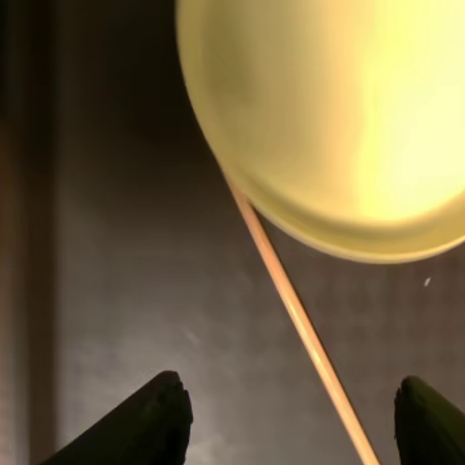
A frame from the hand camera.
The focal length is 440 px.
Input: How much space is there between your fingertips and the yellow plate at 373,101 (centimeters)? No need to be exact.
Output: roughly 16 cm
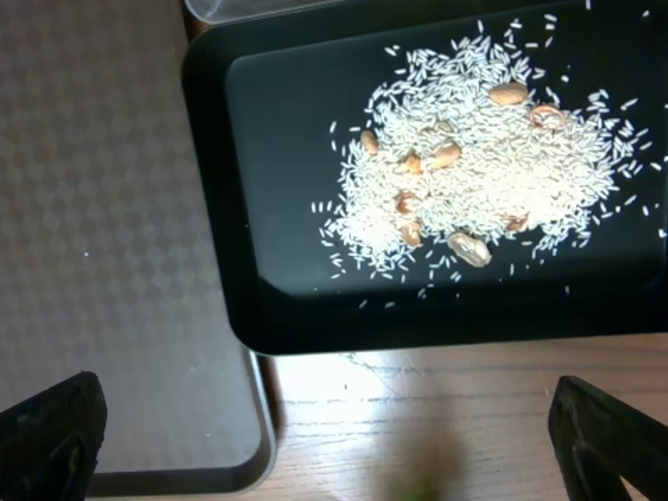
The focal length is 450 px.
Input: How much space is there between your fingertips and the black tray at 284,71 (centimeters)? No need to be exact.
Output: roughly 22 cm
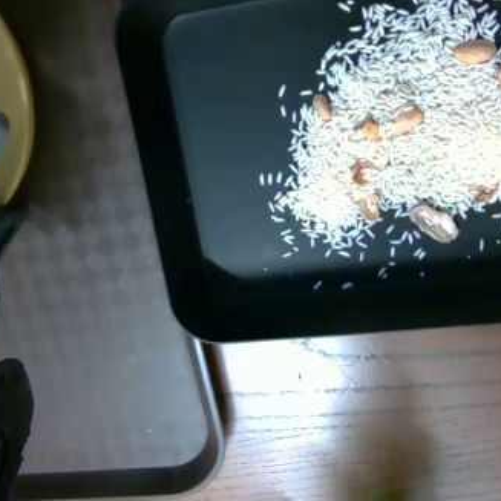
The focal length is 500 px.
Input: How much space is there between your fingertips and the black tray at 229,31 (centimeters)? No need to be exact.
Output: roughly 22 cm
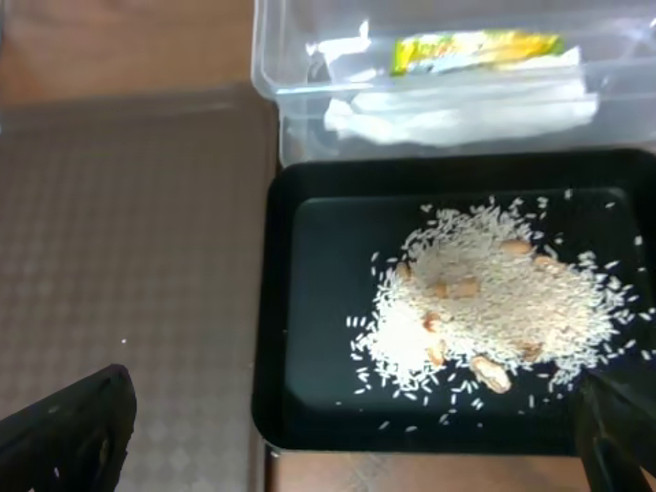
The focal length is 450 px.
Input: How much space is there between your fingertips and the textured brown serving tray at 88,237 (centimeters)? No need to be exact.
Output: roughly 34 cm
